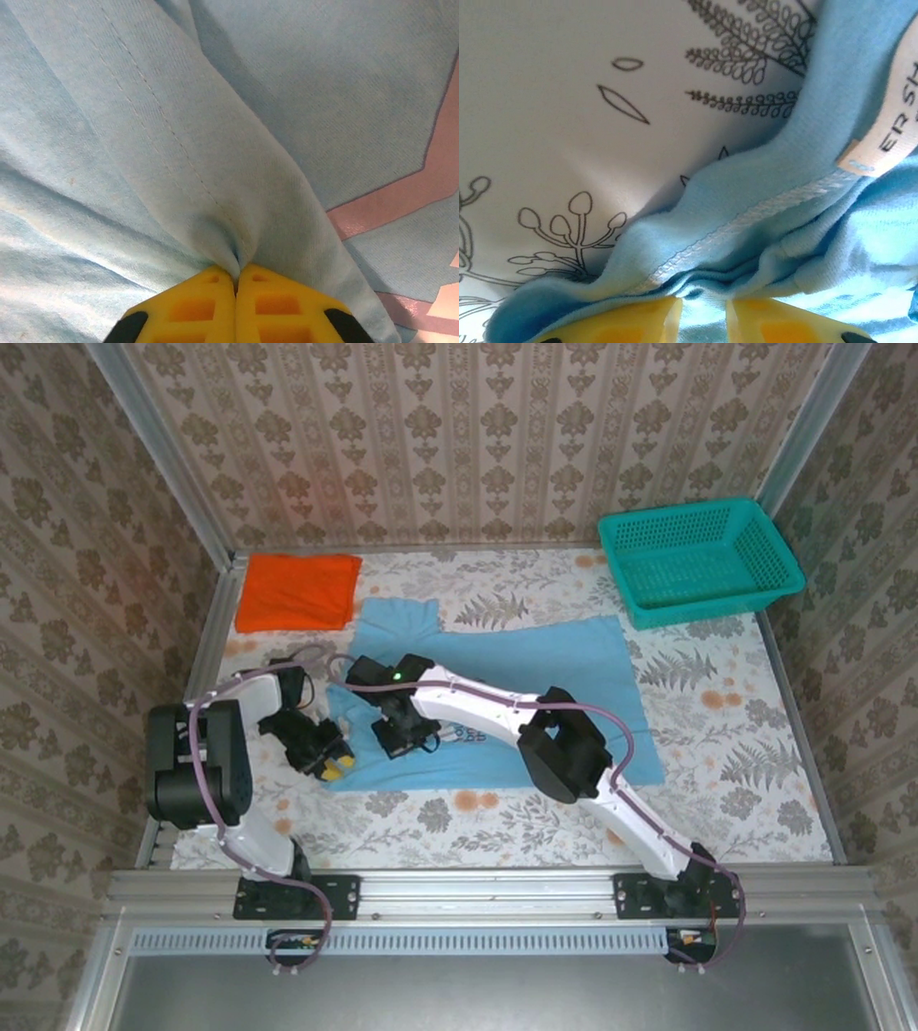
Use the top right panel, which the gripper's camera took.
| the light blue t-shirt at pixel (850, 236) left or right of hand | Right |
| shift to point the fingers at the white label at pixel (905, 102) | Right by 0.03 meters and up by 0.06 meters |
